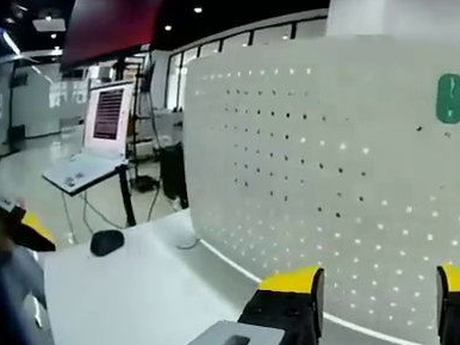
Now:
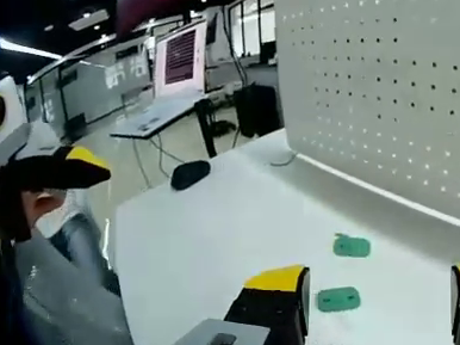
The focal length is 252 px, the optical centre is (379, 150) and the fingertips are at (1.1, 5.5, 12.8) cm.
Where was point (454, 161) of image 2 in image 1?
[344, 260]
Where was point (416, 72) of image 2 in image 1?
[310, 171]
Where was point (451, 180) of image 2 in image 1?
[343, 278]
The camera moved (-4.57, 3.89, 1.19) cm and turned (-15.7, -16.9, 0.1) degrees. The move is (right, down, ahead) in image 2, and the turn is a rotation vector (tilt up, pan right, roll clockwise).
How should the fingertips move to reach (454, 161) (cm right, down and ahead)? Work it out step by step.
Same point in image 1: (344, 260)
Lens distortion: too large to triangulate
Estimated depth: about 29.6 cm
Right of the camera: about 9.1 cm
Down from the camera: about 1.3 cm
From the fingertips = (right, down, depth) - fingertips = (9.1, 1.3, 29.6) - (1.1, 5.5, 12.8) = (8.0, -4.2, 16.8) cm
Is that point where the fingertips would close? no
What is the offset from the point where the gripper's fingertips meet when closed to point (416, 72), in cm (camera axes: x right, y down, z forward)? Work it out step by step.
Same point in image 1: (310, 171)
Lens distortion: too large to triangulate
Estimated depth: about 28.2 cm
Right of the camera: about 4.3 cm
Down from the camera: about -9.2 cm
From the fingertips = (right, down, depth) - fingertips = (4.3, -9.2, 28.2) - (1.1, 5.5, 12.8) = (3.2, -14.7, 15.4) cm
Is that point where the fingertips would close? no
